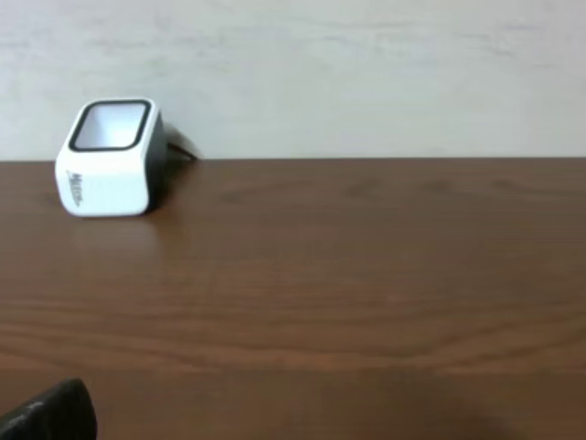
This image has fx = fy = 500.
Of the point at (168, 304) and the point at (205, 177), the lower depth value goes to the point at (168, 304).
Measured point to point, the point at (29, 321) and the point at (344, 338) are 9.1 inches apart.
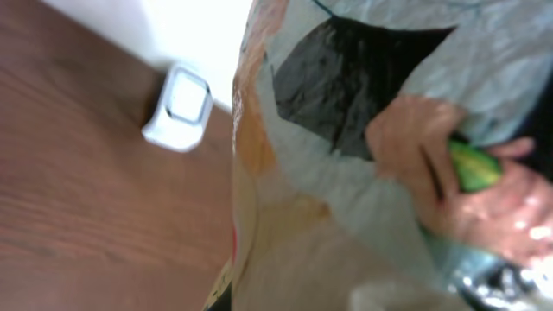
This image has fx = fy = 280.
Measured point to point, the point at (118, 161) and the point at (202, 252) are 8.7 inches apart.
